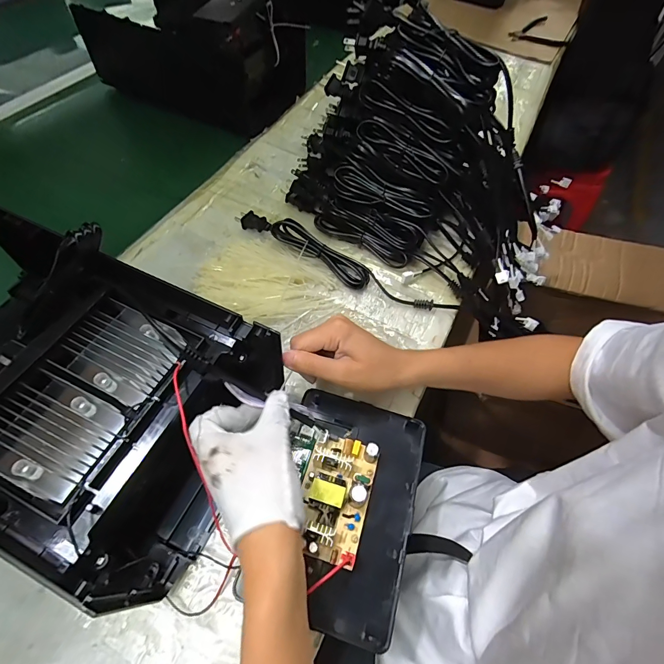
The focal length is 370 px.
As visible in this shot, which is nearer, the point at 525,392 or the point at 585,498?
the point at 585,498

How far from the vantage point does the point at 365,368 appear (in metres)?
0.336

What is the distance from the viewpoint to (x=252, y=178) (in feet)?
1.896

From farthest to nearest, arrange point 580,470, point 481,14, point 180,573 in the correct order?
point 481,14
point 580,470
point 180,573

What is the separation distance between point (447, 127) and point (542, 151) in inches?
30.20

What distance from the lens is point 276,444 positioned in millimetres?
268

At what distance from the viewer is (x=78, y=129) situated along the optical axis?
675 mm

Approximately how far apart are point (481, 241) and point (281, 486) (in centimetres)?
43.5

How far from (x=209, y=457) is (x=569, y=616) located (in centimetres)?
26.0

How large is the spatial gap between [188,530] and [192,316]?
0.188 m

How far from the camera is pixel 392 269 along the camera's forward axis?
1.642ft

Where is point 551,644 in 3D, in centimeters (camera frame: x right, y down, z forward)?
(14.4, 20.4, 24.2)

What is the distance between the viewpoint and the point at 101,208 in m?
0.598

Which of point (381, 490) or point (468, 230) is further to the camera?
point (468, 230)

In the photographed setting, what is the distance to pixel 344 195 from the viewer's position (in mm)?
507

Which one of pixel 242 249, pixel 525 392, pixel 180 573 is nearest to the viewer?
pixel 180 573

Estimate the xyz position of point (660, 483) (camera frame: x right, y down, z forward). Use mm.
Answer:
(204, 94, 229)

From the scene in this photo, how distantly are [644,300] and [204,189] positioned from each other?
3.086 feet

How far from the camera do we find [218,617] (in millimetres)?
294

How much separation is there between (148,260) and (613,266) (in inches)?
37.20

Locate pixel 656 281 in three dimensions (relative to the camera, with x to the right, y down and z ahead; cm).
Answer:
(73.0, -11.4, 83.5)

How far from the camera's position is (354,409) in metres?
0.385

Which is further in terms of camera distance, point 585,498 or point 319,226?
point 319,226
